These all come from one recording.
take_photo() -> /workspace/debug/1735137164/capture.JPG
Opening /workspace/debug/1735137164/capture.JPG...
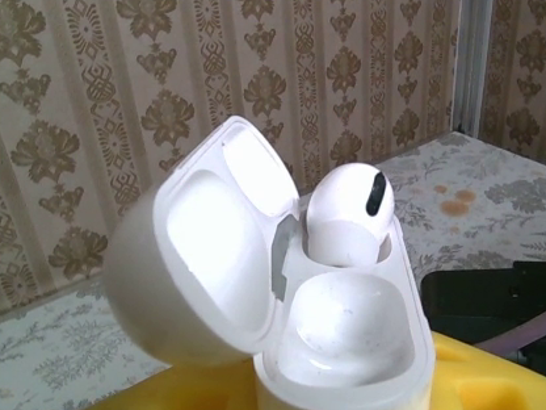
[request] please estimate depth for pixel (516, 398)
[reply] Approximately 0.065 meters.
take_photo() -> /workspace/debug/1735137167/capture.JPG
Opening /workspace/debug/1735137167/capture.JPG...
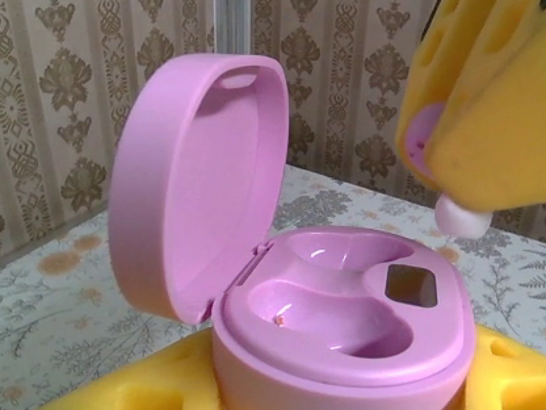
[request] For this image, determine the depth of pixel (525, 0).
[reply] Approximately 0.074 meters.
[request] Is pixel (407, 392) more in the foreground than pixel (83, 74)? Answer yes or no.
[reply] Yes.
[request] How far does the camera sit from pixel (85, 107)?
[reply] Approximately 0.642 meters.
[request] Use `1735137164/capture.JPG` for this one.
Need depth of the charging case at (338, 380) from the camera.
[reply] Approximately 0.059 meters.
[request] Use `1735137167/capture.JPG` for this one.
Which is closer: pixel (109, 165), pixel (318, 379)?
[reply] Pixel (318, 379).
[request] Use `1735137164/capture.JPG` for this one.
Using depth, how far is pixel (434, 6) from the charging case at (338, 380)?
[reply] Approximately 0.876 meters.
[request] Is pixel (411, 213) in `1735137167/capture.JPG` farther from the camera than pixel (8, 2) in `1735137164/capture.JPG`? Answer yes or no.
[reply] Yes.
